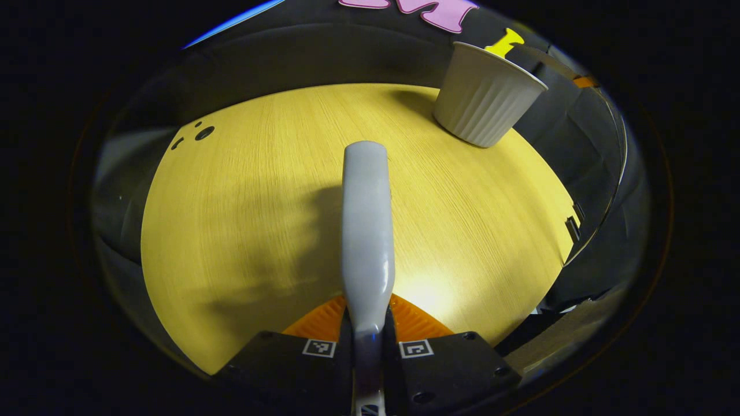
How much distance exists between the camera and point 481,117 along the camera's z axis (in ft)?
0.803

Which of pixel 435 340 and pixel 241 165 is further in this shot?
pixel 241 165

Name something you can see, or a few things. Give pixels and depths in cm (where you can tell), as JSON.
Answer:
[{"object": "grey small broom", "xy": [366, 230], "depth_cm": 10.4}, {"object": "white ribbed garbage bin", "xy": [486, 95]}, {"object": "yellow wooden desktop", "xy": [230, 202], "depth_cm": 19.4}]

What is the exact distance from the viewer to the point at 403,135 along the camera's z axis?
28.7 centimetres

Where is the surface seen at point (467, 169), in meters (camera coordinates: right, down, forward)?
(0.170, -0.083, 0.276)

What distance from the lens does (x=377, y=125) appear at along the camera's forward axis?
0.290 metres

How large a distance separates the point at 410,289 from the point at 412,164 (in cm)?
19.2

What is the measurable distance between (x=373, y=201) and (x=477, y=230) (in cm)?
19.0

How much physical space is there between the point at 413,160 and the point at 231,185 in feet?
0.883

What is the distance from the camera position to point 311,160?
0.237 meters

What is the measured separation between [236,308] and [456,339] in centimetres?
21.4

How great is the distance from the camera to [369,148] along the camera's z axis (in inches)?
5.20

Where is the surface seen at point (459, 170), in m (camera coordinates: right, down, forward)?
(0.150, -0.078, 0.271)

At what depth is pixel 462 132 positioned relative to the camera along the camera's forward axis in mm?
299

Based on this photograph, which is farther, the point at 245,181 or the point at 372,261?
the point at 245,181

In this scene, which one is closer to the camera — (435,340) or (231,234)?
(435,340)

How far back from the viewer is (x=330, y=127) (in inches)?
10.71

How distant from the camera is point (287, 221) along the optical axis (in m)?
0.196
